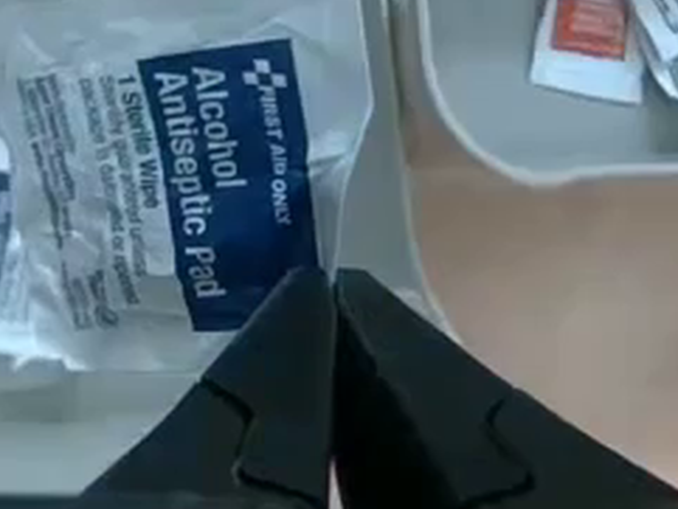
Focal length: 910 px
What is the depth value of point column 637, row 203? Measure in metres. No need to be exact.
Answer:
0.26
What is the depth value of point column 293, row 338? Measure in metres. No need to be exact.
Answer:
0.09
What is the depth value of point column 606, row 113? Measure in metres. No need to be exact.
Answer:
0.25
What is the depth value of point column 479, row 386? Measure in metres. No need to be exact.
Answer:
0.08
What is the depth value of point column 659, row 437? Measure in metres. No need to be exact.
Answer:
0.26
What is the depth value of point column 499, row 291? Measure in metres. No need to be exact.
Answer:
0.25
